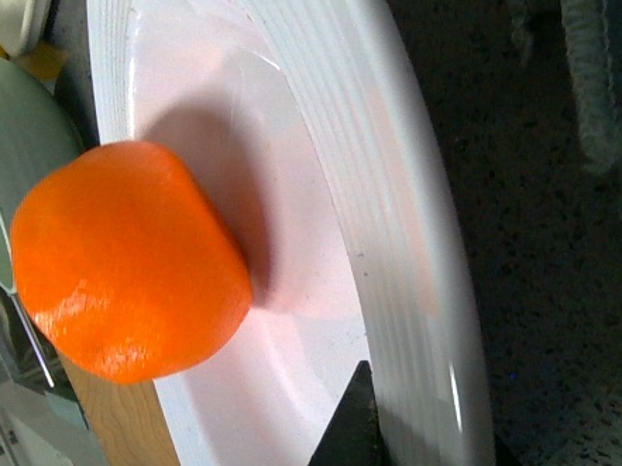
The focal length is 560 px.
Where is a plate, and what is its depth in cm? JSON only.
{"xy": [248, 52], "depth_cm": 13.6}
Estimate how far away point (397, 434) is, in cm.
7.5
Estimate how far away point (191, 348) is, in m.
0.147
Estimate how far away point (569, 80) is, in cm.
9.9
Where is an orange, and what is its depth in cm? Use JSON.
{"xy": [130, 269], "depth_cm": 14.1}
